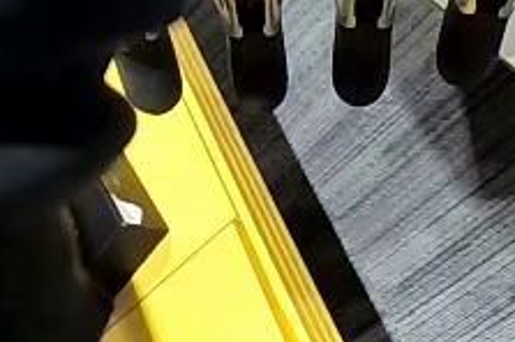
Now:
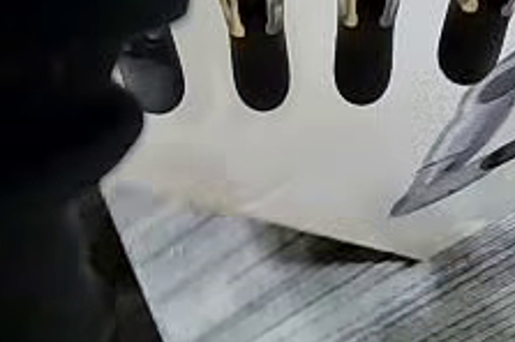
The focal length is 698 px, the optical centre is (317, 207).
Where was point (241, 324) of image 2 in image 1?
[445, 265]
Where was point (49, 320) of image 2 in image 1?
on the gripper
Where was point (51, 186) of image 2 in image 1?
on the gripper
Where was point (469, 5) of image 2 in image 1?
on the gripper
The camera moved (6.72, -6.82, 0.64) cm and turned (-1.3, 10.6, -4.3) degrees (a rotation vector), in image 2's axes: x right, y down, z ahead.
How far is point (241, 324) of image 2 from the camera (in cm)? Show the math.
Same point in image 1: (445, 265)
Lens distortion: small
With the camera's turn undone = (445, 265) rotated by (1.3, -10.6, 4.3) degrees = (310, 253)
Parallax in y = 253 - 324 = -71 px
Pixels from centre = 253 - 207 = 46 px
Depth = (focal length · move down - pixels from centre · move ahead) / parallax = (698 · (-6.82) - 46 · 0.64) / (-71) = (-4760.36 - 29.44) / (-71) = -4789.8 / (-71) = 67.5 cm
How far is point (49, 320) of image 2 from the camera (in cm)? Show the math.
Same point in image 1: it moves with the camera, so can't triangulate
Estimated depth ≈ 6.5 cm
